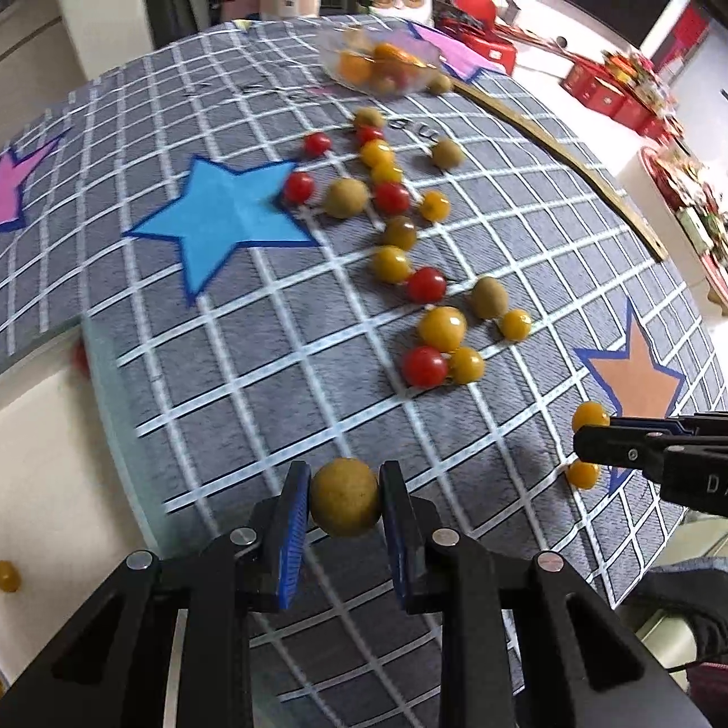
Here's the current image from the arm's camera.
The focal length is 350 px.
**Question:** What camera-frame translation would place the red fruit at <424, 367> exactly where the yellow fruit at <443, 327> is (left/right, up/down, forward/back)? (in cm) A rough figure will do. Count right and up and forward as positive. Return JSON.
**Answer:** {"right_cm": 1, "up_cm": 2, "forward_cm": 0}

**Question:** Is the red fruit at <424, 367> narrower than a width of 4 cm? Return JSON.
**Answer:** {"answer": true}

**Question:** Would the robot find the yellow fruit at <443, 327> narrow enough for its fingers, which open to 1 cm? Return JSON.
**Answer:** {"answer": false}

